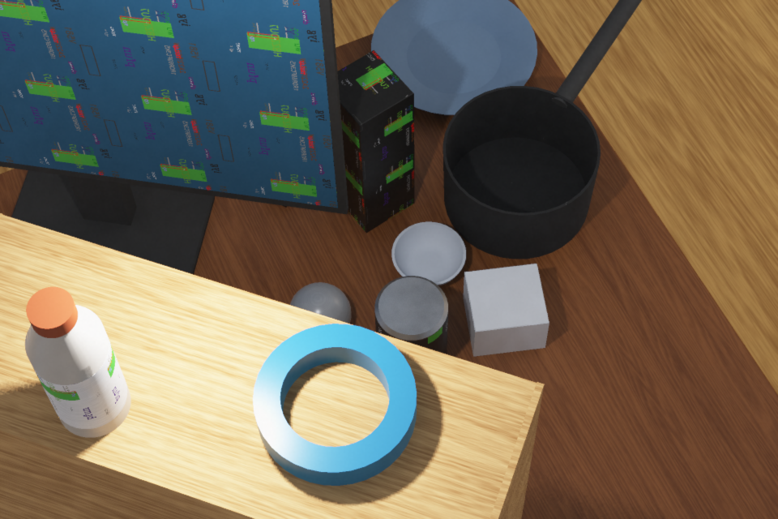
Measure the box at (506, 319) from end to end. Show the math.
True size ≈ 8.9 cm
Endpoints: (500, 267), (511, 351)
Apparent size = √((511 - 500)² + (351 - 267)²) = 85 px
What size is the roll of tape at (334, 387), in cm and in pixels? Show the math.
True size ≈ 11.6 cm
Endpoints: (334, 323), (334, 485)
Apparent size = 485 - 323 = 162 px
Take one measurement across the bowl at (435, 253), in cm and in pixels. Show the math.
True size ≈ 8.0 cm
Endpoints: (394, 242), (465, 261)
Apparent size = √((465 - 394)² + (261 - 242)²) = 73 px
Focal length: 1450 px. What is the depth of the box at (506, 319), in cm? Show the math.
Distance = focal length × true size / apparent size = 1450 × 8.9 / 85 = 151.8 cm
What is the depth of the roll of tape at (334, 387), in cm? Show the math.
Distance = focal length × true size / apparent size = 1450 × 11.6 / 162 = 103.8 cm
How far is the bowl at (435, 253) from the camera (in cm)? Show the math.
Distance = focal length × true size / apparent size = 1450 × 8.0 / 73 = 158.9 cm
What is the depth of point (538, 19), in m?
2.69
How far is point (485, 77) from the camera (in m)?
1.73
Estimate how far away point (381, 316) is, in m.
1.44
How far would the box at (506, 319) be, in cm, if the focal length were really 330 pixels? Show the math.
Distance = focal length × true size / apparent size = 330 × 8.9 / 85 = 34.6 cm
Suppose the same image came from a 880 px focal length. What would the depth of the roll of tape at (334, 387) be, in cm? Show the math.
Distance = focal length × true size / apparent size = 880 × 11.6 / 162 = 63.0 cm
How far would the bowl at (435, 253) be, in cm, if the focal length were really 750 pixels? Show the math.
Distance = focal length × true size / apparent size = 750 × 8.0 / 73 = 82.2 cm
